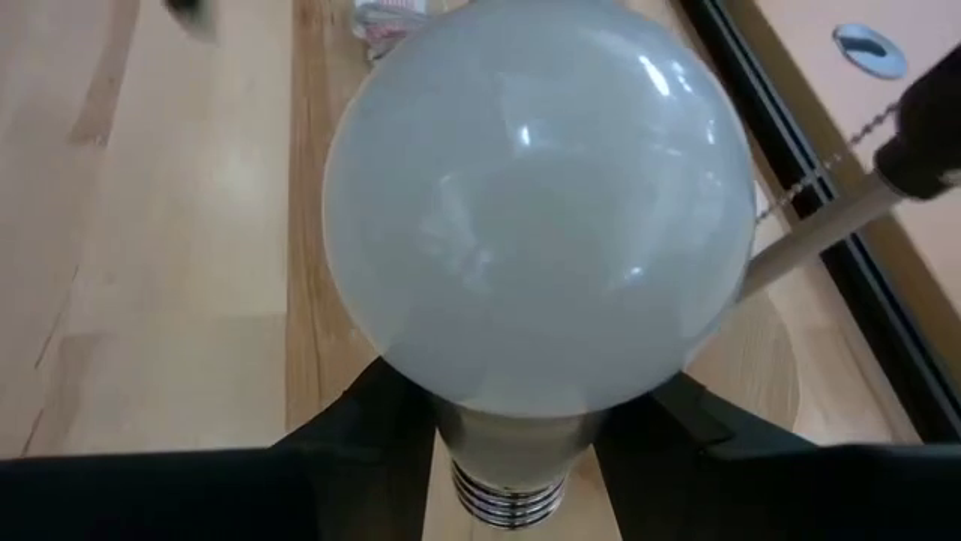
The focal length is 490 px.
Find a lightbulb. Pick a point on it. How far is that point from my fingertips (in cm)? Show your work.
Where the fingertips would meet: at (525, 350), depth: about 10.9 cm
Lightbulb: at (541, 211), depth: about 5.7 cm
Forward = object depth - fingertip depth = 5.7 - 10.9 = -5.2 cm
Right of the fingertips: about -0.3 cm
Down from the fingertips: about -2.5 cm
Distance = sqrt(forward^2 + right^2 + down^2) = sqrt((-5.2)^2 + (-0.3)^2 + (-2.5)^2) = 5.8 cm
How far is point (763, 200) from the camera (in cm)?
33.7
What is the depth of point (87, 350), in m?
0.207
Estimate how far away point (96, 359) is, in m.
0.206
